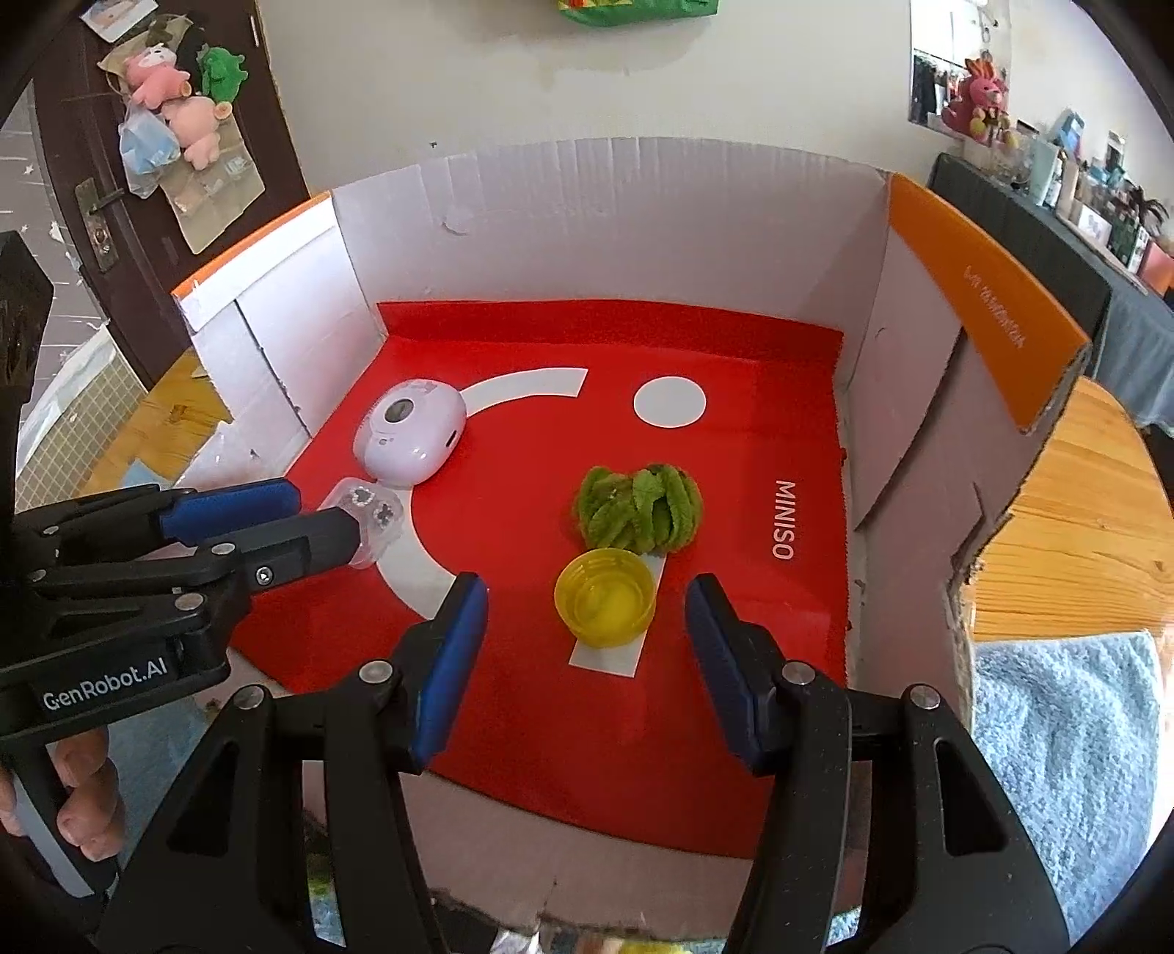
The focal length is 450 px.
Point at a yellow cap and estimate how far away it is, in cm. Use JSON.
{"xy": [605, 594], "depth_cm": 13.4}
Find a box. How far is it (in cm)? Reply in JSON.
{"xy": [960, 365], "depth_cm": 8.5}
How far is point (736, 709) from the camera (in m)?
0.072
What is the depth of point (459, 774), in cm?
10.4
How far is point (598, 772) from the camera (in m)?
0.103
